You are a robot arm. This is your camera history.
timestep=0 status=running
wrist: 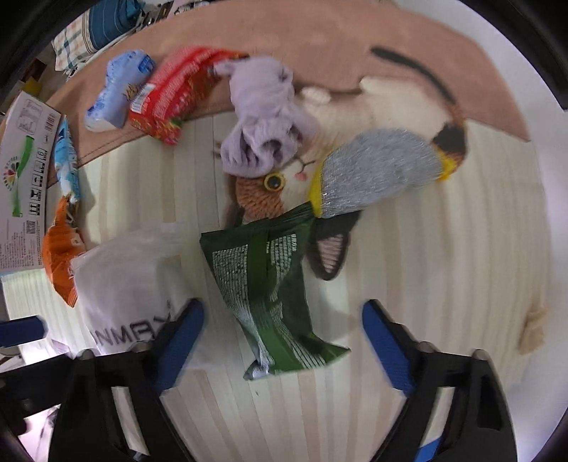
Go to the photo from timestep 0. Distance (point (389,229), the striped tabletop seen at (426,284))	8.1 cm
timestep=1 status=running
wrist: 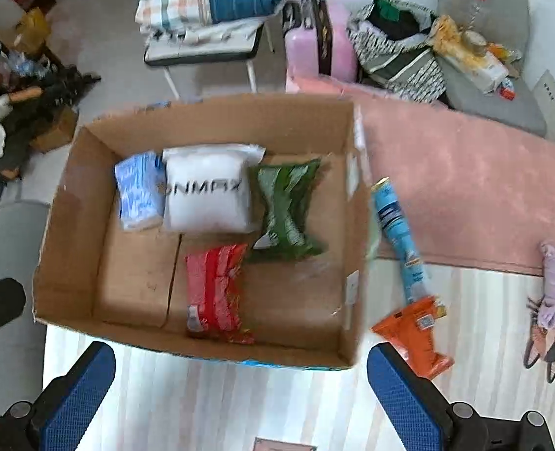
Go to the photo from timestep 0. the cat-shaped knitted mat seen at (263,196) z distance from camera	19.7 cm
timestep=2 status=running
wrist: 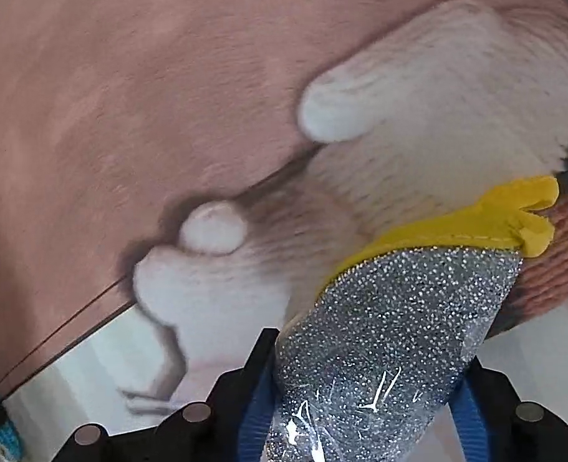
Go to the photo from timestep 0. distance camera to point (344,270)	20.5 cm
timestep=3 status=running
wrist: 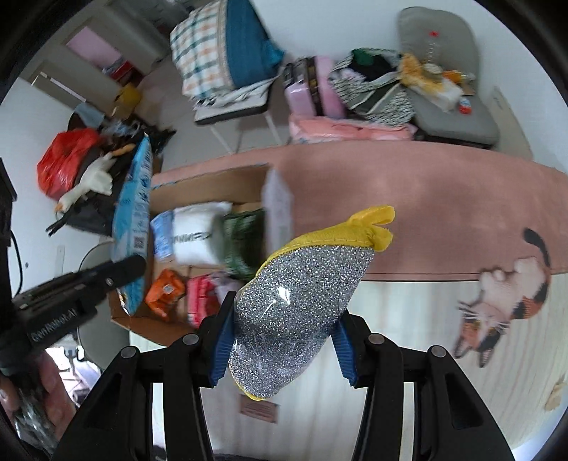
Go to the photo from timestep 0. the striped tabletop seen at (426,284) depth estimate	20.5 cm
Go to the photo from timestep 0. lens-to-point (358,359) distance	20.7 cm
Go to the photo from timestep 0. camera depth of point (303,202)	19.5 cm
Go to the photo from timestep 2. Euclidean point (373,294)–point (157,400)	10.8 cm
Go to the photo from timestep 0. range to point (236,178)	20.0 cm
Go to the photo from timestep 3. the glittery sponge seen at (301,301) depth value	9.9 cm
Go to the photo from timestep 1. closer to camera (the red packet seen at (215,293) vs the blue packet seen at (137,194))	The red packet
